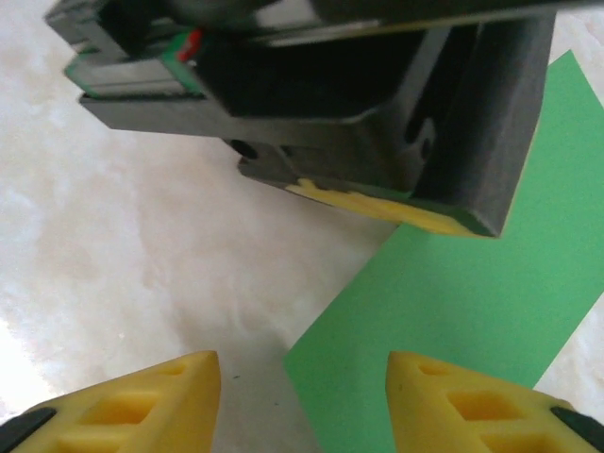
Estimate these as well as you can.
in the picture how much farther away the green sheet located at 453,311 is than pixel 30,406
Measured from the camera, the green sheet located at 453,311 sits behind pixel 30,406 by 3.0 cm.
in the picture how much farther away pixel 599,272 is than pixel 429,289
Measured from the camera, pixel 599,272 sits behind pixel 429,289 by 2.3 cm.
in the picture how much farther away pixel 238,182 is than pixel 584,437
Measured from the camera, pixel 238,182 sits behind pixel 584,437 by 8.6 cm.
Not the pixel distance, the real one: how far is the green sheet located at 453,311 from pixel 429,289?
As the crow flies, the green sheet located at 453,311 to pixel 429,289 is 1.3 cm.
